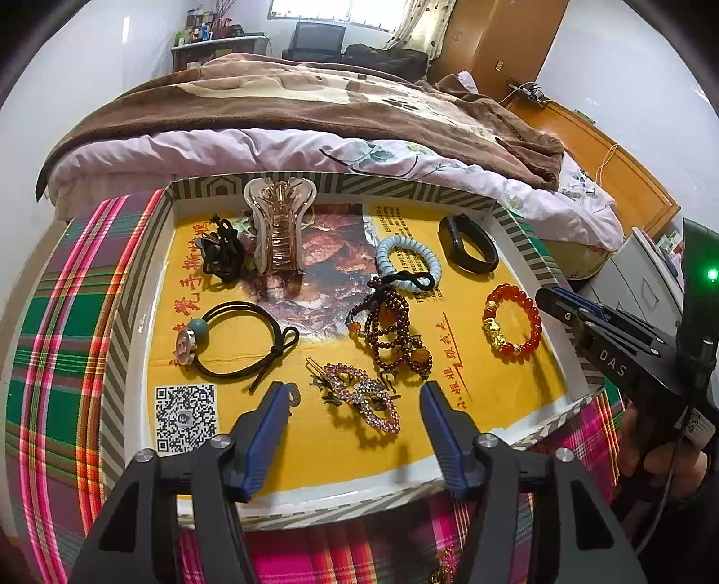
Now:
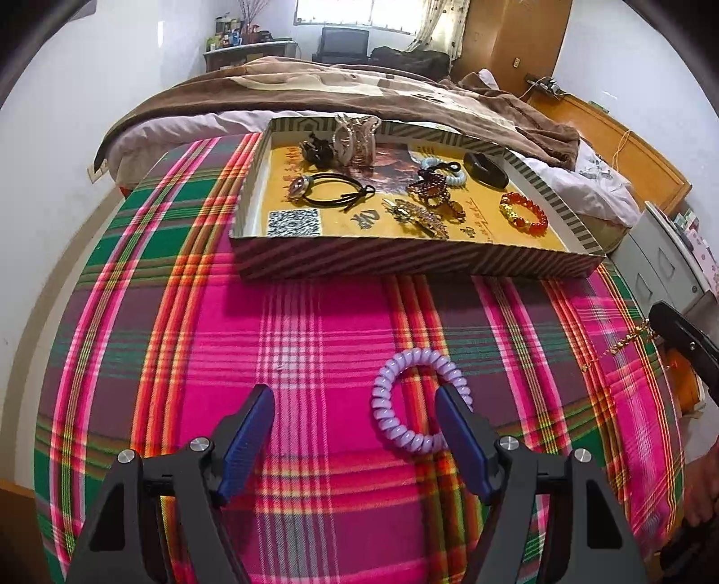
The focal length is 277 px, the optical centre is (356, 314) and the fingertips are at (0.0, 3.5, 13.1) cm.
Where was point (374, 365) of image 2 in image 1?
out of view
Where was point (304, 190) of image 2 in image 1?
[192, 353]
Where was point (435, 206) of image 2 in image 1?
[387, 358]
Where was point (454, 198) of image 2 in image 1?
[419, 328]
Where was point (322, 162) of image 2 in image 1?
[227, 271]
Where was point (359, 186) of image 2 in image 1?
[275, 329]
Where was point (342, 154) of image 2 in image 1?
[256, 255]
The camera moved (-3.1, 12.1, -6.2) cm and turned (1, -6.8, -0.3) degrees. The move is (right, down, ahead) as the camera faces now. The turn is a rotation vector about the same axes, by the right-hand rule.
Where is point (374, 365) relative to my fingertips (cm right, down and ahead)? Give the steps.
Same point in image 1: out of view, so can't triangulate
Depth by eye ≈ 13.8 cm
Right of the camera = (x - centre x) × depth / focal length = (374 - 356) × 13.8 / 277 = 0.9 cm
Down from the camera = (y - centre y) × depth / focal length = (365 - 314) × 13.8 / 277 = 2.5 cm
Offset = (right, down, depth) - fingertips = (0.9, 2.5, 13.8) - (0.0, 3.5, 13.1) = (0.9, -1.0, 0.7) cm
Between the fingers? maybe
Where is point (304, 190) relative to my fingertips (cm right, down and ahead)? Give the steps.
Same point in image 1: (192, 353)
Lens distortion: too large to triangulate
Depth by eye ≈ 19.7 cm
Right of the camera ≈ -4.0 cm
Down from the camera ≈ -9.7 cm
Offset = (right, down, depth) - fingertips = (-4.0, -9.7, 19.7) - (0.0, 3.5, 13.1) = (-4.0, -13.2, 6.6) cm
Between the fingers? no
